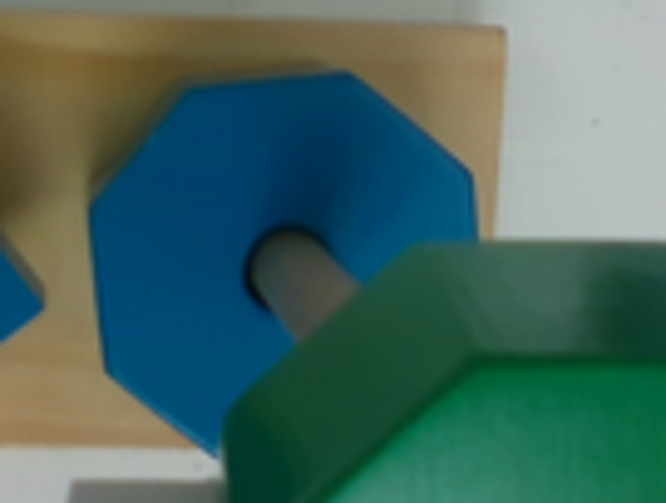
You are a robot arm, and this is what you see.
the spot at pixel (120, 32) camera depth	11.4 inches.
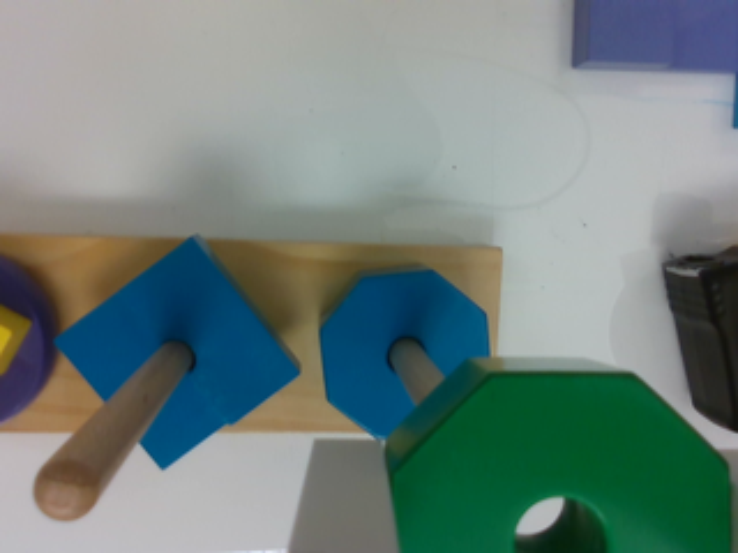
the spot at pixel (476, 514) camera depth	4.4 inches.
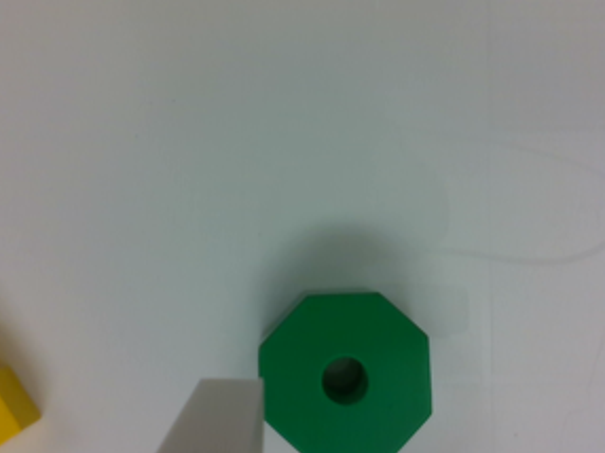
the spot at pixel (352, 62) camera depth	10.0 inches.
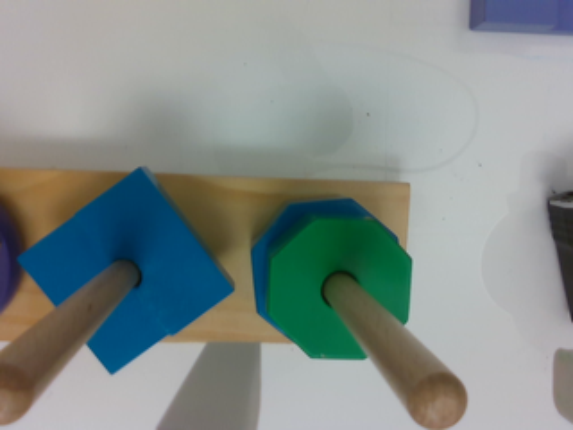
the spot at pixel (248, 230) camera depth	11.1 inches.
